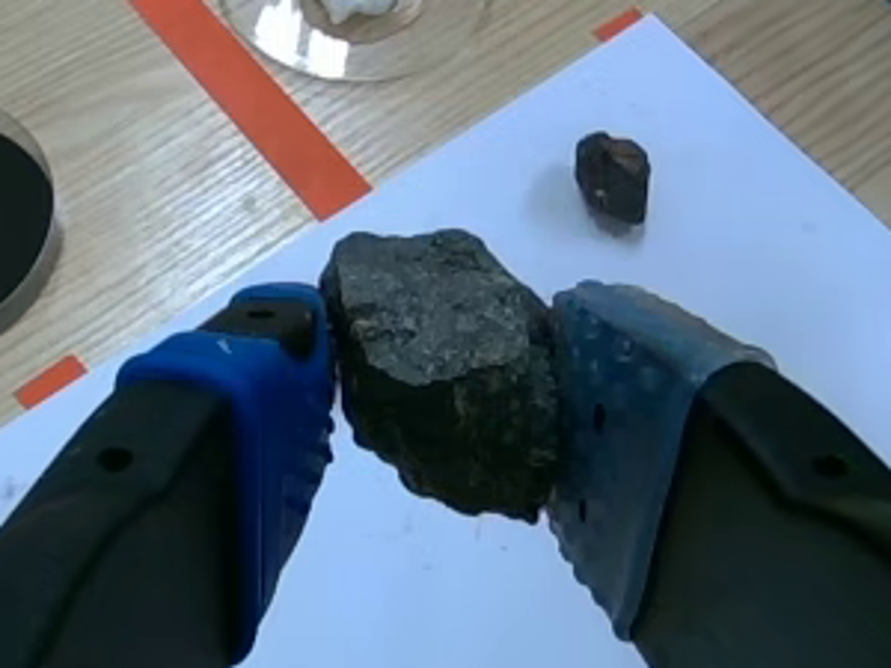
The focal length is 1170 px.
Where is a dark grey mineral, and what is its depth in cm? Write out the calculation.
Location: (613, 167)
Opposite edges: (613, 138), (613, 218)
Size in pixels = 218 - 138 = 80 px
Physical size ~ 2.3 cm
Distance = focal length * physical size / size in pixels = 1170 * 2.3 / 80 = 33.6 cm
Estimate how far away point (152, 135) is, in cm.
35.4
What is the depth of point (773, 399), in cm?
11.2
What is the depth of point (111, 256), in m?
0.335
